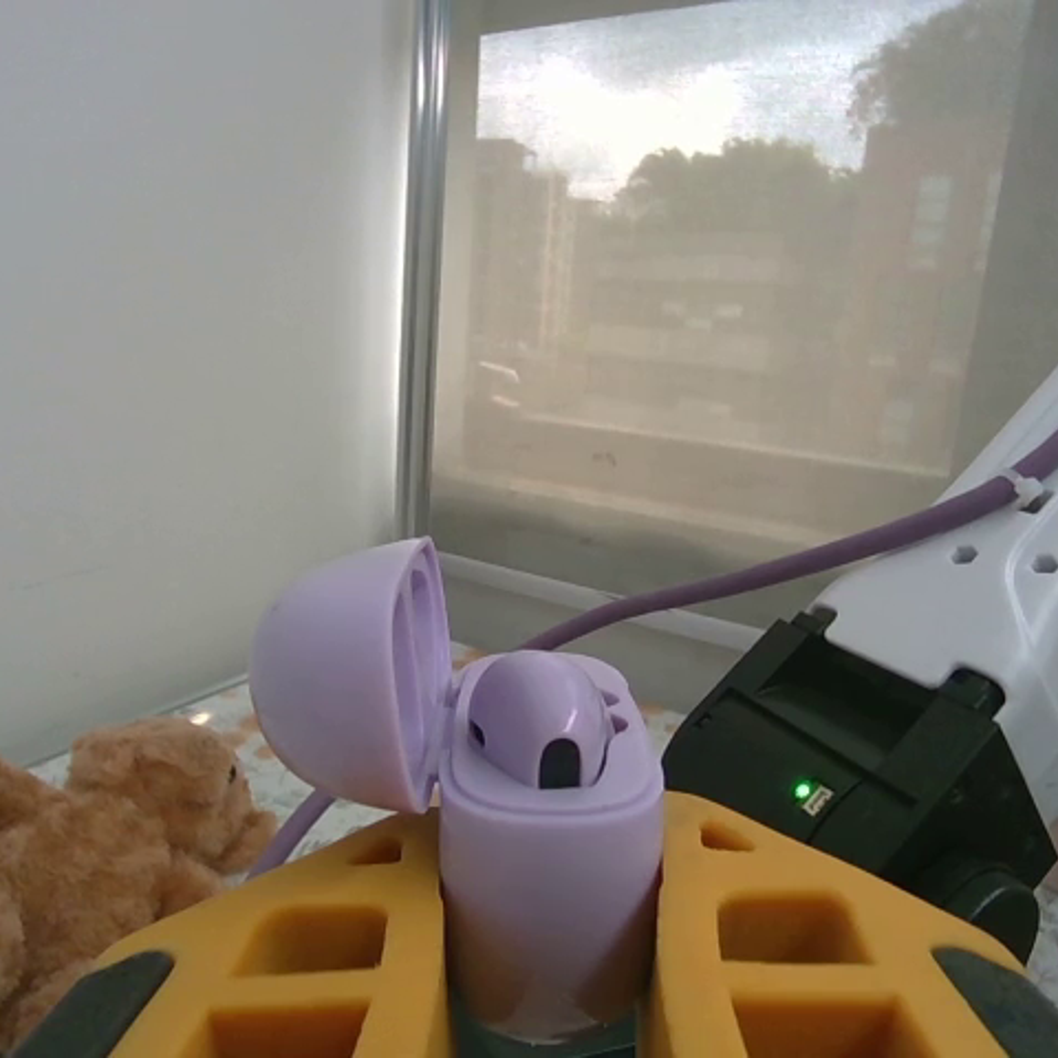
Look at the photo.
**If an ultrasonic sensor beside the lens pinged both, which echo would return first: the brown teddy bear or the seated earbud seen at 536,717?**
the seated earbud

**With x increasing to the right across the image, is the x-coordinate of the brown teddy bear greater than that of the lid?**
no

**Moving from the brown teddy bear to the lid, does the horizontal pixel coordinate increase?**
yes

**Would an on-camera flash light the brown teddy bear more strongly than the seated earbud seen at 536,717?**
no

